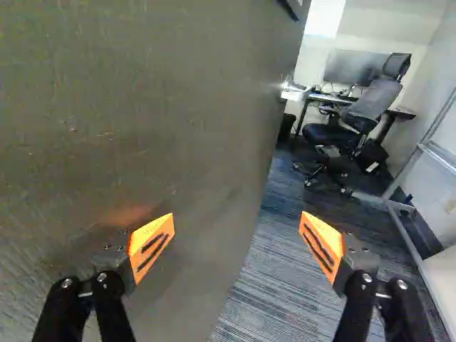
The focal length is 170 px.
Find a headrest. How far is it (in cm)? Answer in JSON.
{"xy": [396, 65], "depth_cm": 133.2}
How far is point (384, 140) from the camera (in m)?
2.39
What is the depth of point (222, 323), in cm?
80.4
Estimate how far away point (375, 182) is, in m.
2.01
